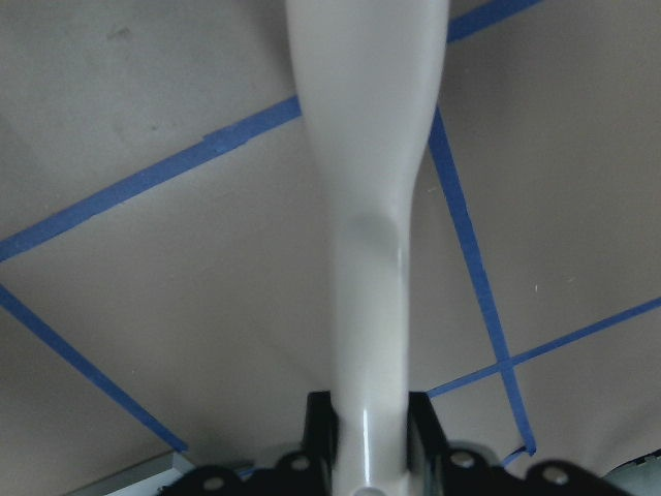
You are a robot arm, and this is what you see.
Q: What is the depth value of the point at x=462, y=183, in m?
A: Roughly 0.260 meters.
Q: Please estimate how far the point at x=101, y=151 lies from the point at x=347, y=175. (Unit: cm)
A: That's roughly 14.6 centimeters.
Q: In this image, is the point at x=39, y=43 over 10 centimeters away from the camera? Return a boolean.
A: true
